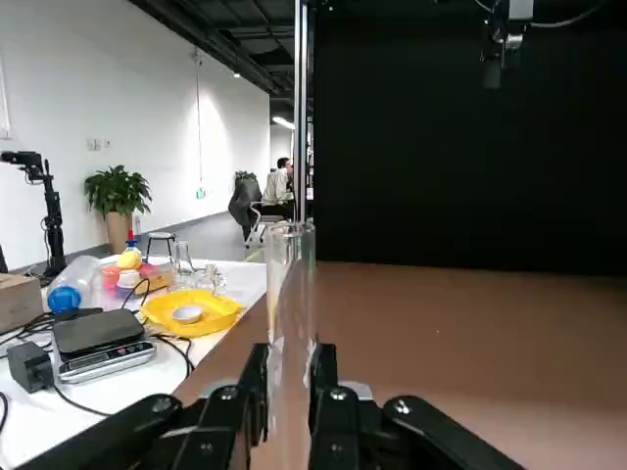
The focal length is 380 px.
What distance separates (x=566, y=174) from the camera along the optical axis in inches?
46.74

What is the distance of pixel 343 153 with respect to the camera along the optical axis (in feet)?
4.29

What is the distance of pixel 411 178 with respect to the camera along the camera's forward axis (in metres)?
1.28

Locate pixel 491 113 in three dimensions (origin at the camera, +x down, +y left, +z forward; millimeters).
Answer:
(-403, -557, 1196)

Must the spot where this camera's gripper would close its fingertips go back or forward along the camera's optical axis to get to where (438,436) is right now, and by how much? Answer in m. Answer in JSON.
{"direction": "back", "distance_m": 0.066}

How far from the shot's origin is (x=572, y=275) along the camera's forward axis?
1224 mm

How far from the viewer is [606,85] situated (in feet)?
3.68

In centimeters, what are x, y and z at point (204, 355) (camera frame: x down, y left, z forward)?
(20.8, 20.0, 68.3)

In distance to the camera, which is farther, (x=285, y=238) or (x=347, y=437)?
(x=285, y=238)

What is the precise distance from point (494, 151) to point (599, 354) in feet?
2.37

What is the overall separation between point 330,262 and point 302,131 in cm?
46.0

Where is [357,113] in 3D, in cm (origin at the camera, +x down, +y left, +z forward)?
(-42.7, -14.0, 127.3)

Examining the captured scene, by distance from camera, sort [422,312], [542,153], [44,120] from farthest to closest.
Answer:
[44,120], [542,153], [422,312]

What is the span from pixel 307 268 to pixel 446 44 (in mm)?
1286

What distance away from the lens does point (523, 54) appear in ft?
3.77

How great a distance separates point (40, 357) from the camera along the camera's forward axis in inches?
22.58

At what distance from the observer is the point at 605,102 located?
1131mm

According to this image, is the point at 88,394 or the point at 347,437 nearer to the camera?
the point at 347,437

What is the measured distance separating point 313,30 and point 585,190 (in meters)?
1.00

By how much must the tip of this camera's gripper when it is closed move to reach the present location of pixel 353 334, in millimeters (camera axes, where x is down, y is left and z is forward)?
(140, -85, 616)

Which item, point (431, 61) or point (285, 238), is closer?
point (285, 238)

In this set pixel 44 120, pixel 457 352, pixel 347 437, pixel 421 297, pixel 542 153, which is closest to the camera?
pixel 347 437

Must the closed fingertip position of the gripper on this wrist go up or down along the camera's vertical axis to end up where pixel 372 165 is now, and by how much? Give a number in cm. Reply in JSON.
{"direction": "up", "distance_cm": 30.5}

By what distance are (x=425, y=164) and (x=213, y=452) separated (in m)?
1.28

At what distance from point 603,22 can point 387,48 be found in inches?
24.19

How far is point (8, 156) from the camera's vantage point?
3.601 feet

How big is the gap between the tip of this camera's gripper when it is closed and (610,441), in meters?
0.53
